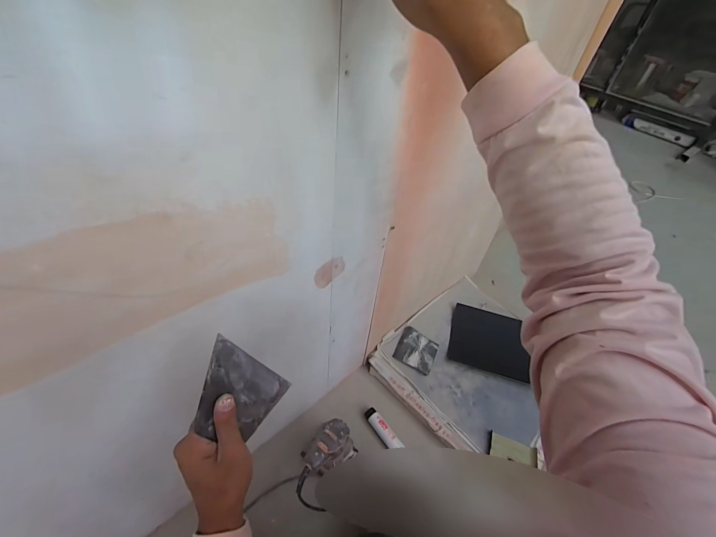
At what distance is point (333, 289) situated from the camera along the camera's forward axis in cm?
63.2

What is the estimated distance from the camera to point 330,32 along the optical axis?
0.326m

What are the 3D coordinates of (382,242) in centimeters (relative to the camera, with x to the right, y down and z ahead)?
(4.8, -5.1, 65.0)

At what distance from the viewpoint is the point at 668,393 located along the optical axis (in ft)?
0.674

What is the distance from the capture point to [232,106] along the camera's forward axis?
0.996ft

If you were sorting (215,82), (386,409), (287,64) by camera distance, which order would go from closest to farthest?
(215,82) < (287,64) < (386,409)

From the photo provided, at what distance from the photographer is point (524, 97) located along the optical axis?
23.7 cm

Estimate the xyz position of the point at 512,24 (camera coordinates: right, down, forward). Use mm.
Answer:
(112, -177, 238)

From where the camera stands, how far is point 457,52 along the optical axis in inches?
9.79

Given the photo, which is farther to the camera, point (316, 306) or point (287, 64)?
point (316, 306)

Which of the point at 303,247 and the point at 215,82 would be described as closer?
the point at 215,82

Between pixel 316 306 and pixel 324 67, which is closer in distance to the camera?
pixel 324 67

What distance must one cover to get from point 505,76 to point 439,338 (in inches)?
36.24

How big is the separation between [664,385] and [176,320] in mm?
477

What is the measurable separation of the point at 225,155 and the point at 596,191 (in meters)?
0.324

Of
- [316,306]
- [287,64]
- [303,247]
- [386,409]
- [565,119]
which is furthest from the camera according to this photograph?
[386,409]

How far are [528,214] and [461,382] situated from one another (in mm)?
811

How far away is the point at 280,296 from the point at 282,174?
212mm

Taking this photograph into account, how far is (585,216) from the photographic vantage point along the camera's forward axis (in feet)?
0.819

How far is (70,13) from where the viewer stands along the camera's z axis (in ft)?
0.660

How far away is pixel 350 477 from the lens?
833 millimetres

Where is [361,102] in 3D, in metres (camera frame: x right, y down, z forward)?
(0.004, -0.203, 0.401)

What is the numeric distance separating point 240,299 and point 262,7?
337 mm
